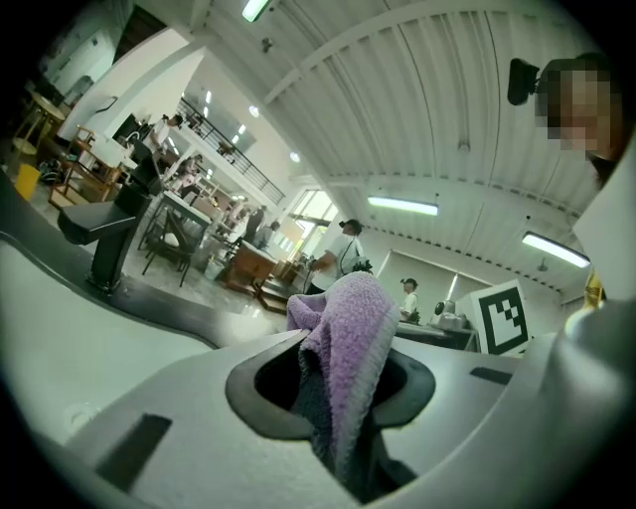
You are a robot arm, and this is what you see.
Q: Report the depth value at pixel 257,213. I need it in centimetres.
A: Roughly 264.0 cm from the viewpoint.
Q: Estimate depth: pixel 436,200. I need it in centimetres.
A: Maybe 202.7 cm.
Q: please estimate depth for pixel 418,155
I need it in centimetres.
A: About 157.8 cm from the camera.
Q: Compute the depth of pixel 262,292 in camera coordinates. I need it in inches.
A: Its depth is about 99.5 in.
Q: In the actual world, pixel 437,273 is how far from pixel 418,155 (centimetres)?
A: roughly 267.0 cm
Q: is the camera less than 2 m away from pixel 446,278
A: No
